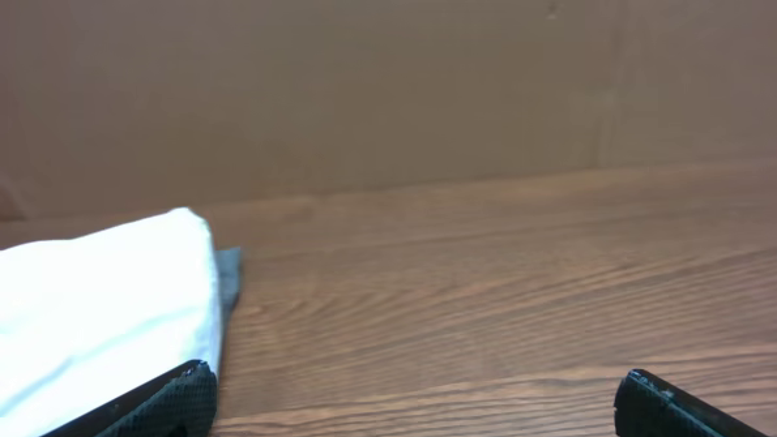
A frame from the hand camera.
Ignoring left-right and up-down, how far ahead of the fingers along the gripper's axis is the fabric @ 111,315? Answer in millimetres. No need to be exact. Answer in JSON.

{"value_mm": 169}

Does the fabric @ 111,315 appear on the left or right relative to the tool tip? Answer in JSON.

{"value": "left"}

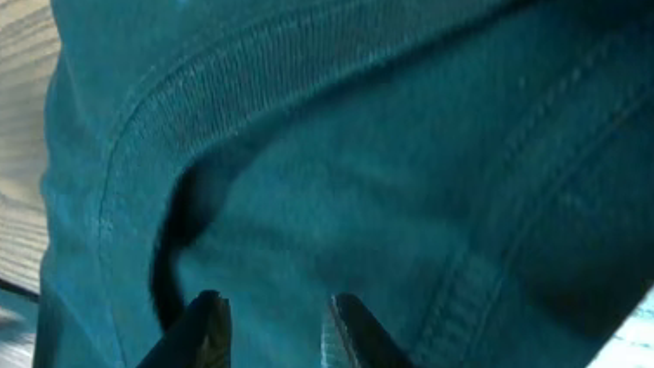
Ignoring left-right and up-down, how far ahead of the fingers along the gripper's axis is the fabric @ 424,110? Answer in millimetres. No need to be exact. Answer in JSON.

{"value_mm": 62}

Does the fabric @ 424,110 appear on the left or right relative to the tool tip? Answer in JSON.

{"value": "right"}

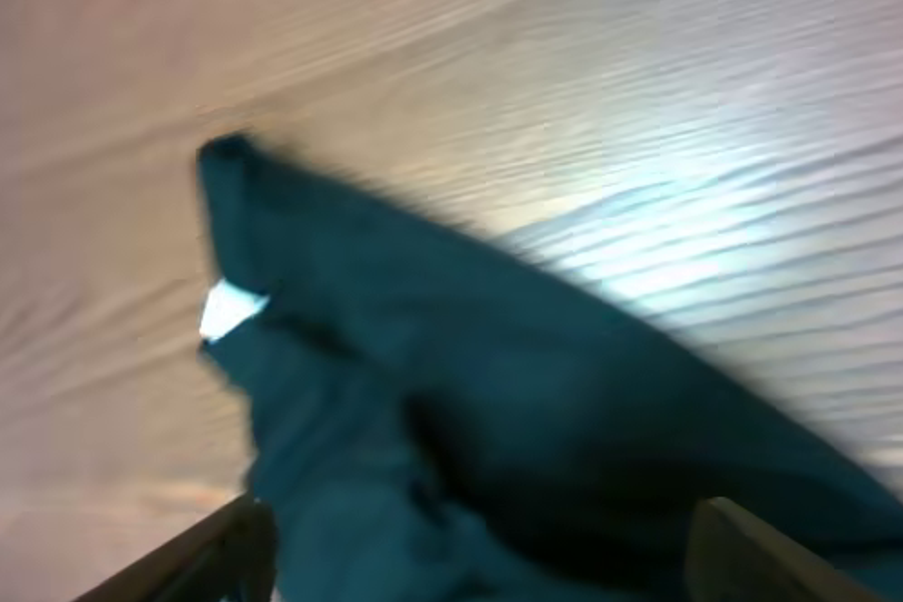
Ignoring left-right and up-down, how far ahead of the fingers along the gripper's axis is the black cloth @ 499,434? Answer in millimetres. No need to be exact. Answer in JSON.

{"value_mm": 160}

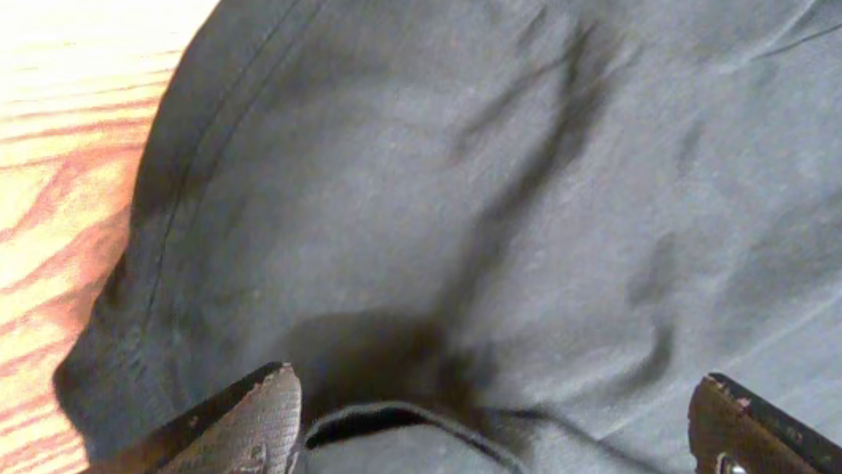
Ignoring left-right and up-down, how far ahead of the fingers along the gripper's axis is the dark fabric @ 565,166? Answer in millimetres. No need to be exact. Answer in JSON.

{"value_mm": 98}

